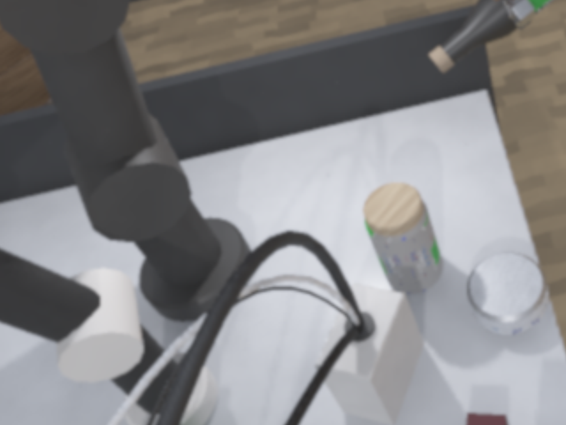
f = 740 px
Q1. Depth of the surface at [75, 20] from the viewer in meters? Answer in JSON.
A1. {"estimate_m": 0.633}

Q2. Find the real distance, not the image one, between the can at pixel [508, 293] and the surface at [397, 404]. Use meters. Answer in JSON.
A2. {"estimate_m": 0.158}

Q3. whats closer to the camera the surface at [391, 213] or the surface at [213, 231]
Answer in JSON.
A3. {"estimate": "surface at [391, 213]"}

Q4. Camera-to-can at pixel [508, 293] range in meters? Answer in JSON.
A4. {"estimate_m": 0.755}

